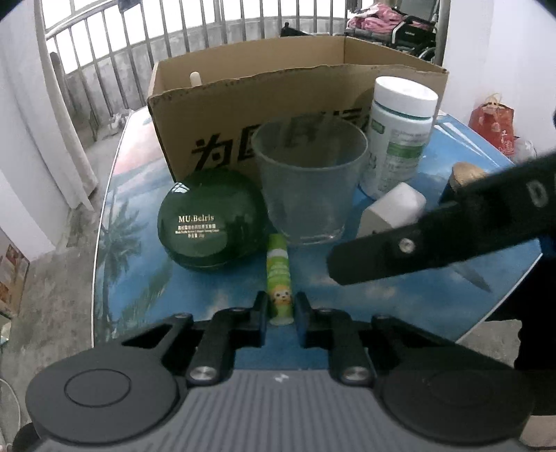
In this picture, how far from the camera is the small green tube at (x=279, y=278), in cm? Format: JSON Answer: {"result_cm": 15.6}
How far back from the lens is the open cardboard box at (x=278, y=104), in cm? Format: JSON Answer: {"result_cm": 18.1}
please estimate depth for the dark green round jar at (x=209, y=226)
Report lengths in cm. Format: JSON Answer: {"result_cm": 15.6}
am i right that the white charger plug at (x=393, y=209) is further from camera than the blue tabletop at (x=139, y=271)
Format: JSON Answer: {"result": false}
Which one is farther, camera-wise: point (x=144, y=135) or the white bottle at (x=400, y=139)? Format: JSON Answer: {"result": "point (x=144, y=135)"}
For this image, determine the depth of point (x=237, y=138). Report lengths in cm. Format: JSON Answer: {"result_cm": 19.1}
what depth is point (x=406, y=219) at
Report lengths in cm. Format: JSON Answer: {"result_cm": 15.7}
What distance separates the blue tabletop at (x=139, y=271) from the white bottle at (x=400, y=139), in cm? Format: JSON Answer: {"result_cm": 23.3}
